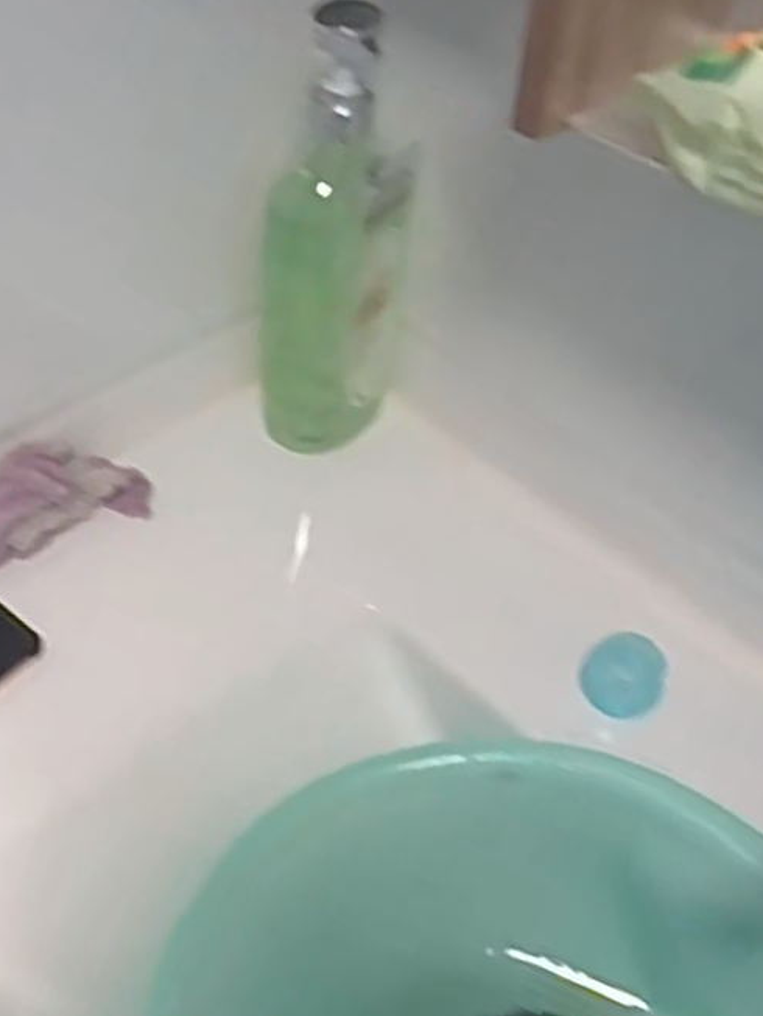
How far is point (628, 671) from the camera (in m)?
0.597
